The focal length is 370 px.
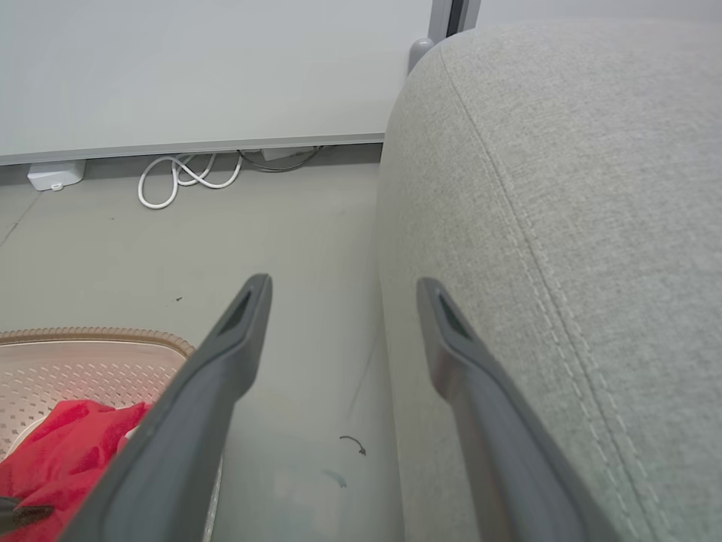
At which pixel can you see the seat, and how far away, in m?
(620, 226), 0.148 m

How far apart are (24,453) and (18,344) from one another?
3.96 inches

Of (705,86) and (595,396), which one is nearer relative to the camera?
(595,396)

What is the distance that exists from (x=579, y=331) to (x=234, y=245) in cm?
56.2

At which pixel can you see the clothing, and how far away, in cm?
(72, 444), 31.3 cm

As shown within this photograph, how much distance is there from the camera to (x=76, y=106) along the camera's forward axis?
581 millimetres

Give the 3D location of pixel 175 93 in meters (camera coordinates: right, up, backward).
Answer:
(-0.308, 0.294, -0.587)

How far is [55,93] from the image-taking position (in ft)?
1.835

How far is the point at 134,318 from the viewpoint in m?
0.513

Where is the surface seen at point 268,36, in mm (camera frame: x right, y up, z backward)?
(-140, 354, -539)

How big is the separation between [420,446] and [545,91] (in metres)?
0.224

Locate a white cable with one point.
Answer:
[175, 185]

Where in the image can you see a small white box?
[54,174]

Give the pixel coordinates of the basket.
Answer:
(56,339)

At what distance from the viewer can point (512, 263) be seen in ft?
0.533

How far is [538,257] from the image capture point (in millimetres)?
155

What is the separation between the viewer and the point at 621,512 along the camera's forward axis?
102mm

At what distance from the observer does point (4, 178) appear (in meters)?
0.711

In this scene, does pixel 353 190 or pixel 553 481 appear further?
pixel 353 190

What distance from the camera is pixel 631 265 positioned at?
138 mm

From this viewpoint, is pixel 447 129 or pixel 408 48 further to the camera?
pixel 408 48

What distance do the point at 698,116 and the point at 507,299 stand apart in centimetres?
14.3
